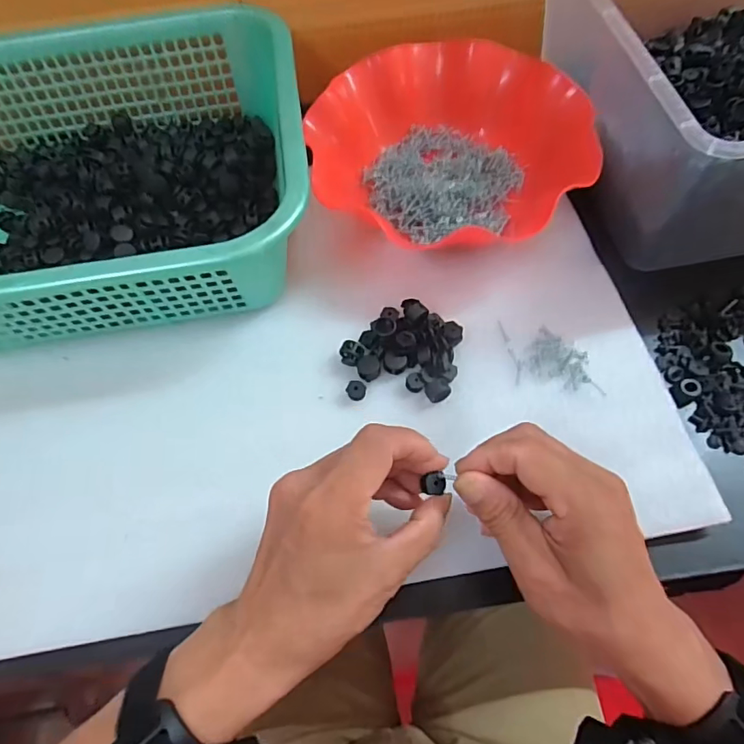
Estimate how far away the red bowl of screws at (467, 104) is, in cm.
43.9
